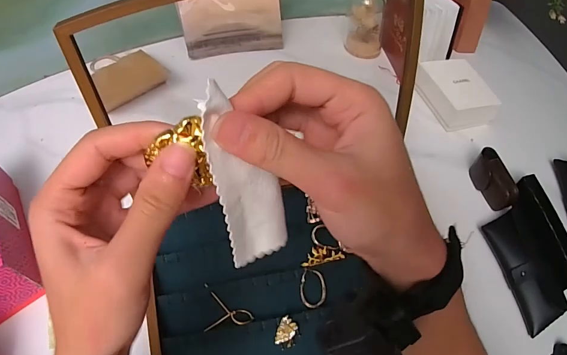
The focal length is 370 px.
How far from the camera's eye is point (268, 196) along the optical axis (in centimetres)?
18.8

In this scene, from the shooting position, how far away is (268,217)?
0.626ft

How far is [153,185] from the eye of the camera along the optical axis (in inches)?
5.81

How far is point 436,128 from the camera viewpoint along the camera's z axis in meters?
0.565

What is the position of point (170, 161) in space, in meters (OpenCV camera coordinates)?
(-0.047, -0.008, 0.151)

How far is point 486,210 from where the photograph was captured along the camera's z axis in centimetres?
48.2

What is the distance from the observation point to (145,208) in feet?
0.470

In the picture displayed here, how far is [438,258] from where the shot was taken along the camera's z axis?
0.187 meters

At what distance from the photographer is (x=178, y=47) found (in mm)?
659

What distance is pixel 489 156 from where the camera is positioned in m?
0.476
